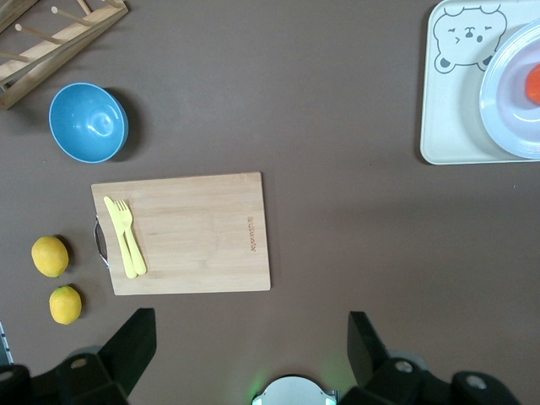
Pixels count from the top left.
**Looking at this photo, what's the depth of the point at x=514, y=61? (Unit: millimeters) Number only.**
541

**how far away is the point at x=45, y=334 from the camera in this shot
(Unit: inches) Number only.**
29.0

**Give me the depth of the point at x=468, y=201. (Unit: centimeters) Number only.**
60.3

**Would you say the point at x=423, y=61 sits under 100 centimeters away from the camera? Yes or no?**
Yes.

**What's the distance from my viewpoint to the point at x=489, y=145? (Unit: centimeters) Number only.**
57.6

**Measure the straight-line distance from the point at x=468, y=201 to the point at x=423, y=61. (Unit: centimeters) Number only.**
26.6

